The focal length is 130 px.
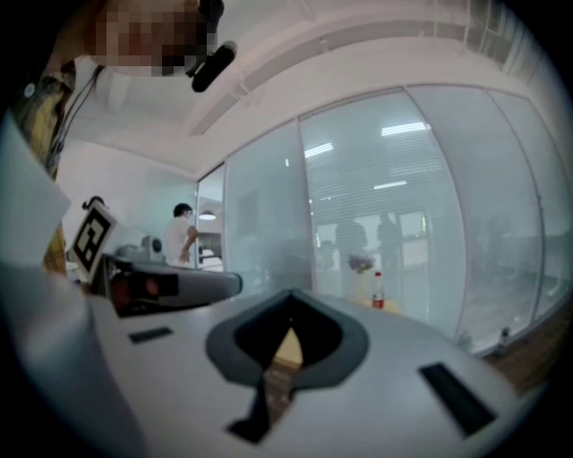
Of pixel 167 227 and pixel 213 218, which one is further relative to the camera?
pixel 213 218

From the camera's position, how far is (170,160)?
1726 mm

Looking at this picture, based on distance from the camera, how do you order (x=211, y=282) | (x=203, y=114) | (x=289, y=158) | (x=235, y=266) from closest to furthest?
(x=211, y=282)
(x=289, y=158)
(x=235, y=266)
(x=203, y=114)

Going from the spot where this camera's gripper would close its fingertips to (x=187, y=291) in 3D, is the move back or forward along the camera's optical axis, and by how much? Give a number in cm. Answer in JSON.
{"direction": "back", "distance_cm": 2.4}

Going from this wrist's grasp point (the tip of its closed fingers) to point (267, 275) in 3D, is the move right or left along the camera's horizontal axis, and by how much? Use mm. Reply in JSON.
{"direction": "left", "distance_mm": 175}

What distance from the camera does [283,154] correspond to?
112.6 centimetres

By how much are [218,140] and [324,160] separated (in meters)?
1.83

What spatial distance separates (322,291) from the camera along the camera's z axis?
0.88 meters

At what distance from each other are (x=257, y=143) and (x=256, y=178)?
42.8cm

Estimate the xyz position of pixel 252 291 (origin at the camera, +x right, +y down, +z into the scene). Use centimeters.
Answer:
(-34.2, 63.9, 120.8)

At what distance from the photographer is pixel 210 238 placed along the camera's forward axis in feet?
6.51

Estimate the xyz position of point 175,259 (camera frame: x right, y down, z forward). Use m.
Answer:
(-1.169, 0.359, 1.141)

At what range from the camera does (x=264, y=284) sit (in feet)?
3.74

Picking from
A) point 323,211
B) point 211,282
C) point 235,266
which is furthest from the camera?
point 235,266

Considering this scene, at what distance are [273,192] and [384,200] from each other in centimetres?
85.1

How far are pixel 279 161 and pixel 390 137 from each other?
2.954 feet

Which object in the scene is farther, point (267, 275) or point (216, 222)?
point (216, 222)

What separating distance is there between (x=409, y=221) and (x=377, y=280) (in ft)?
1.35

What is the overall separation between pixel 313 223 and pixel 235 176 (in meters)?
1.07

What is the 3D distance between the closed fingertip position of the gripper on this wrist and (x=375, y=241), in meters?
0.83

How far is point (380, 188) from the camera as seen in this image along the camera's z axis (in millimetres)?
730

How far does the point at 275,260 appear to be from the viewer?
109.3cm

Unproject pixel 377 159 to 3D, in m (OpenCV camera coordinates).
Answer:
(0.590, -0.436, 0.741)

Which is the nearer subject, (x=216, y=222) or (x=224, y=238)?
(x=224, y=238)

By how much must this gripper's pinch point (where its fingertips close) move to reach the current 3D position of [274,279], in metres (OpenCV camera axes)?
(-0.109, 0.406, 0.985)

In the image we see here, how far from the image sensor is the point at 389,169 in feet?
2.30

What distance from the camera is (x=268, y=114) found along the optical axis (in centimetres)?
132.0
